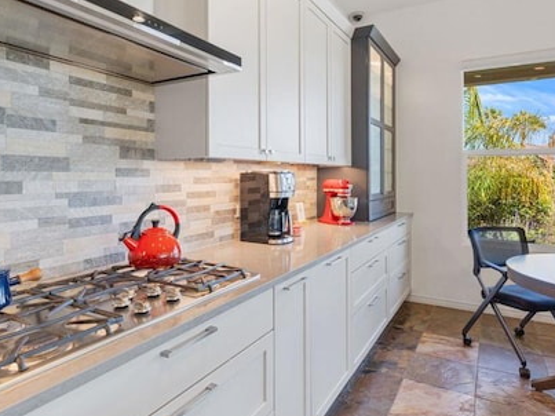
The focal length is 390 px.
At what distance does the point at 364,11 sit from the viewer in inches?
147

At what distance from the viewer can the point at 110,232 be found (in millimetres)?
1602

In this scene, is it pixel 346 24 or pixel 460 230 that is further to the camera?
pixel 460 230

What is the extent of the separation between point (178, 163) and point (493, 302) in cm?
230

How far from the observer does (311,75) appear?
2488 mm

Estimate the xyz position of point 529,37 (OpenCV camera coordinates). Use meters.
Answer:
(2.17, -1.47, 3.21)

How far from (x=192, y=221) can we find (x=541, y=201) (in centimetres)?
305

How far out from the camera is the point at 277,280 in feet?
4.79

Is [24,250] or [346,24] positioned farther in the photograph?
[346,24]

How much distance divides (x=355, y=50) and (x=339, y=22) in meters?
0.35

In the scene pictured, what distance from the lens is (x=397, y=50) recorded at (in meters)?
3.75

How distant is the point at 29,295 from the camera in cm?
117

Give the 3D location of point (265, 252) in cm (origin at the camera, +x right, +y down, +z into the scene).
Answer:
(-6, 21, 193)

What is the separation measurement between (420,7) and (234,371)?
3.69m

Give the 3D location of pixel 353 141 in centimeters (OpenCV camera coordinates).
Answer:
(63, -56, 318)

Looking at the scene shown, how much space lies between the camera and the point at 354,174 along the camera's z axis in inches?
125

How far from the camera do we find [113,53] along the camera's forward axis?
133 cm

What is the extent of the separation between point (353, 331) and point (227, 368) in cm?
119

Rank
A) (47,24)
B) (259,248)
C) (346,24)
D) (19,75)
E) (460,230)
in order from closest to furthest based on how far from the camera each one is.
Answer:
(47,24), (19,75), (259,248), (346,24), (460,230)

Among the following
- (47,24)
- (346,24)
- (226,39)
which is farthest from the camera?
(346,24)

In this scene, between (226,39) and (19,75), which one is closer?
(19,75)

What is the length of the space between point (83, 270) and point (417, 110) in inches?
129

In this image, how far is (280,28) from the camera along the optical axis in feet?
6.89
